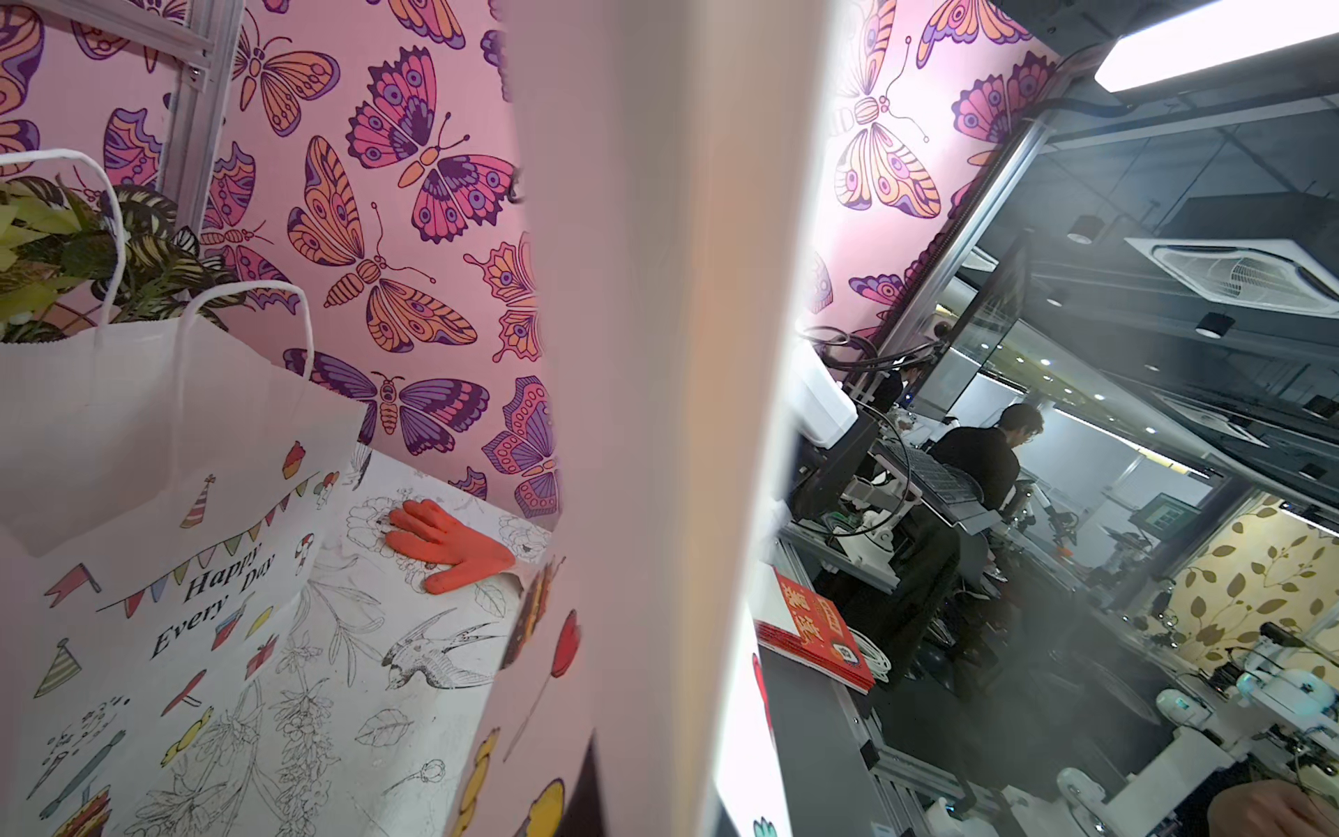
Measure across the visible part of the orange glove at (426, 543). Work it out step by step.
Real span ≈ 14.5 cm
Edges: (390, 521), (483, 579)
Span in pixels = sqrt((483 - 390)^2 + (579 - 521)^2) = 110 px
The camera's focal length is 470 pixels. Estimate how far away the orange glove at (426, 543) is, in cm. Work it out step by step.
Depth = focal length * real span / span in pixels = 470 * 14.5 / 110 = 62.0 cm
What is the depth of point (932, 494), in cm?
64.2
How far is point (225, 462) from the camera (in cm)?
26.7
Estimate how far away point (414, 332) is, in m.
0.719
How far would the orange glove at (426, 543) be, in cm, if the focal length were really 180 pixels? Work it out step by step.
Depth = focal length * real span / span in pixels = 180 * 14.5 / 110 = 23.7 cm
